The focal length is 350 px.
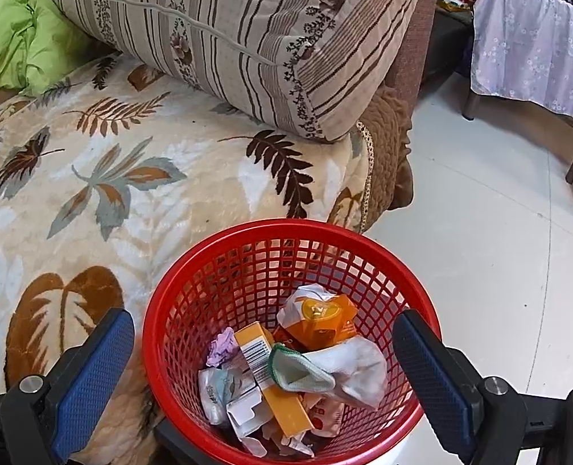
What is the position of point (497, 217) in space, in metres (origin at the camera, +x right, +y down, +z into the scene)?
(0.694, -0.040, 1.001)

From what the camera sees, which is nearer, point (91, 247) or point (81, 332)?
point (81, 332)

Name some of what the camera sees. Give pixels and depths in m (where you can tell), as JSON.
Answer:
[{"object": "red mesh basket", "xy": [178, 326]}, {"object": "grey-white sock", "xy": [344, 372], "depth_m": 0.247}, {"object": "orange carton", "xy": [279, 394], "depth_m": 0.254}, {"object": "cloth-covered table", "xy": [554, 48]}, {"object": "white tiled floor", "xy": [524, 275], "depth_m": 0.825}, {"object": "orange packet", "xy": [324, 317], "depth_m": 0.273}]

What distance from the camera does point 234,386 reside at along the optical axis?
273 millimetres

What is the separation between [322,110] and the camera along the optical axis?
1.155ft

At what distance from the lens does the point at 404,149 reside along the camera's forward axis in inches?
22.35

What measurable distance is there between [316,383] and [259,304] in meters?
0.121

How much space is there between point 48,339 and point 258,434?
185 mm

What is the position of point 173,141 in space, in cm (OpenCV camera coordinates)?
(-13.7, -11.0, 39.8)

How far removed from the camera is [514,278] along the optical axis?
82.2 cm

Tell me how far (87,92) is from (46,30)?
0.215m

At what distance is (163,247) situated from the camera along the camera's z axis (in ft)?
0.939

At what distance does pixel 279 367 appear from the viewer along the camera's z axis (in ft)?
0.835

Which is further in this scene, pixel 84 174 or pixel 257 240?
pixel 84 174

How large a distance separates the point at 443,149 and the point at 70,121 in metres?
1.284

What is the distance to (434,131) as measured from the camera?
1.385 metres

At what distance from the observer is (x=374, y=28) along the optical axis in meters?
0.292

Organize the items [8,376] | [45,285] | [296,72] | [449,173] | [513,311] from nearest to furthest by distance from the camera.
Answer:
[8,376] < [45,285] < [296,72] < [513,311] < [449,173]
